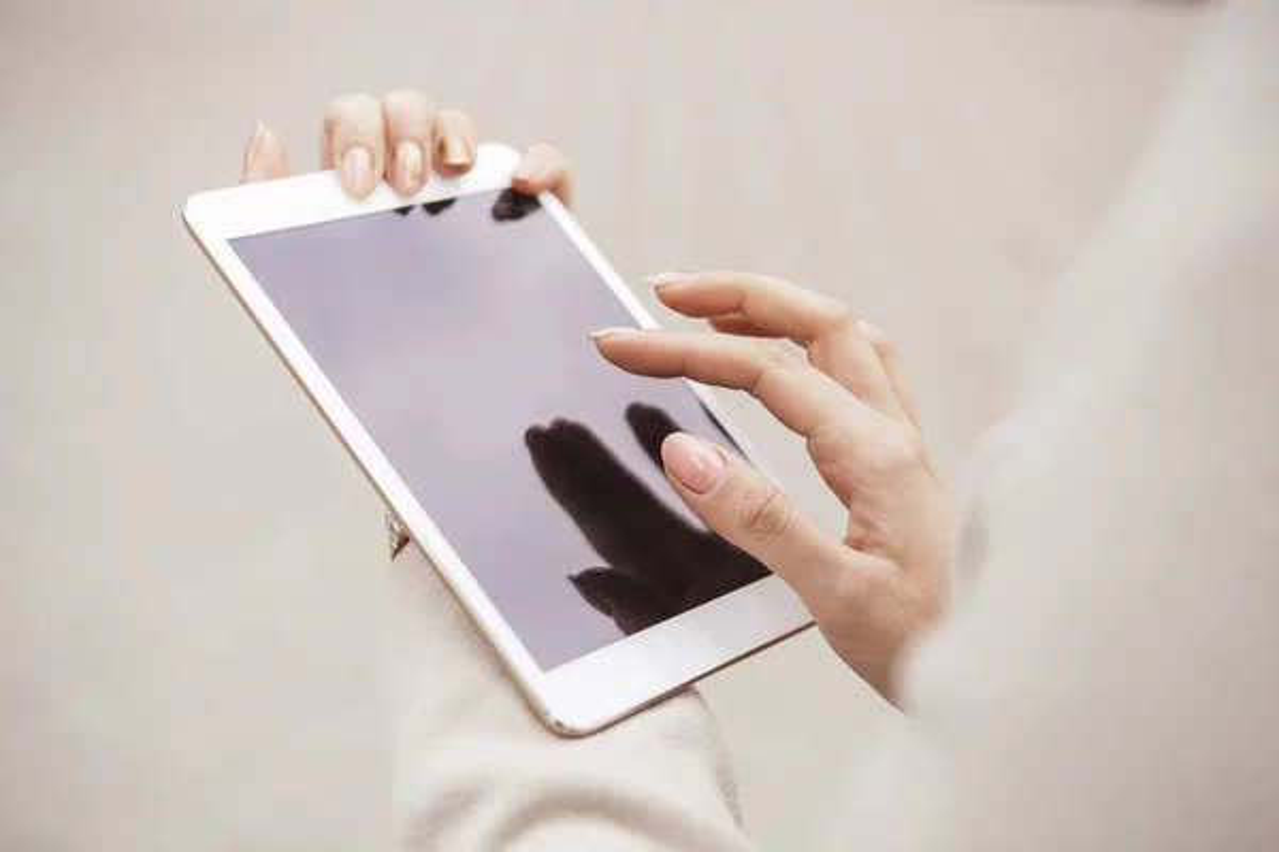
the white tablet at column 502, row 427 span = 0.183 m
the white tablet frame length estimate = 0.180 m
